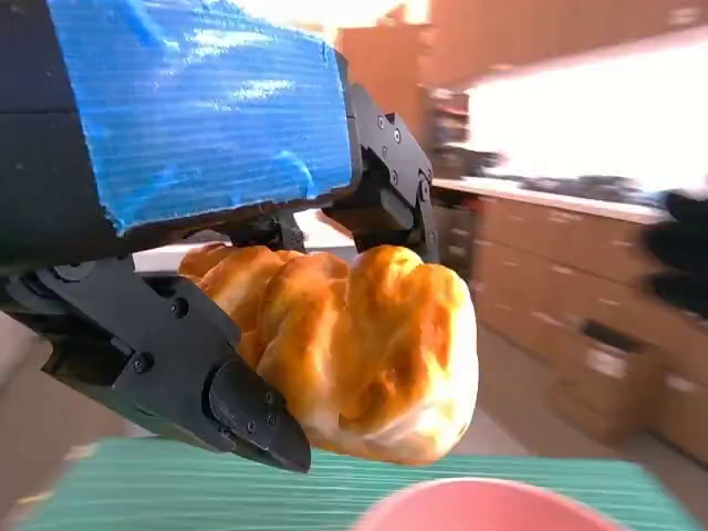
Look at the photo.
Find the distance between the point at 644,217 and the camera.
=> 1.683 metres from the camera.
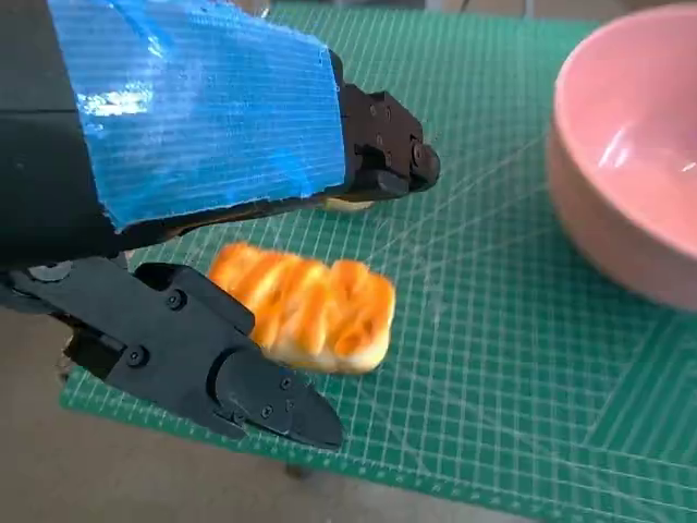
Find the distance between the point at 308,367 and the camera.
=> 0.242 metres from the camera.
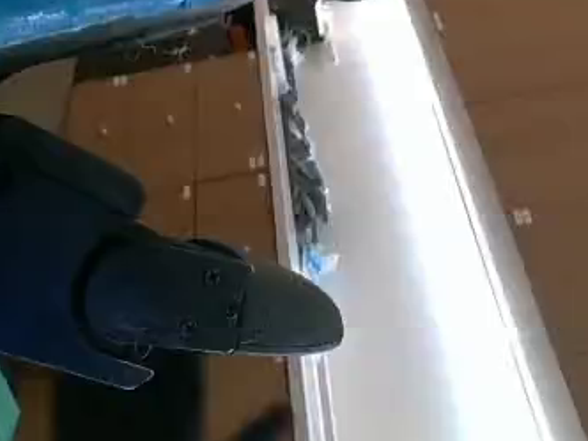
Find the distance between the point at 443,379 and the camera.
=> 2.212 metres from the camera.
